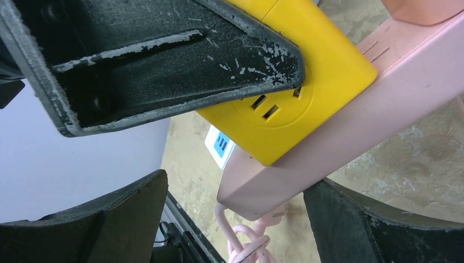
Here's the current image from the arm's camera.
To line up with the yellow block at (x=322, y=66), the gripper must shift right.
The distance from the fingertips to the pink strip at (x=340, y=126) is 0.07 m.
